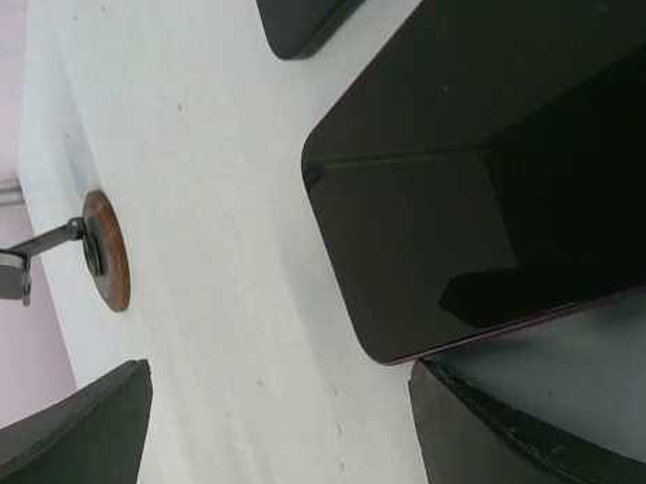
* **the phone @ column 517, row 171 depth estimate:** 0.104 m
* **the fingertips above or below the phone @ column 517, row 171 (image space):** below
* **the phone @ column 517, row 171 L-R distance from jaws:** right: 0.045 m
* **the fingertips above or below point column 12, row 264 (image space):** below
